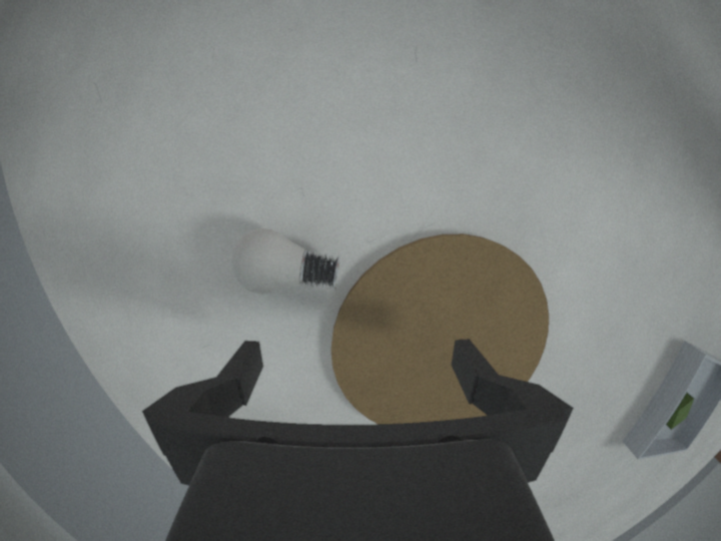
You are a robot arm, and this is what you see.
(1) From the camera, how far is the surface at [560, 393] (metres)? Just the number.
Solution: 0.138
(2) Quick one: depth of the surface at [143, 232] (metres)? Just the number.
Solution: 0.110
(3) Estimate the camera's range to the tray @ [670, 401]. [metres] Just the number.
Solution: 0.131
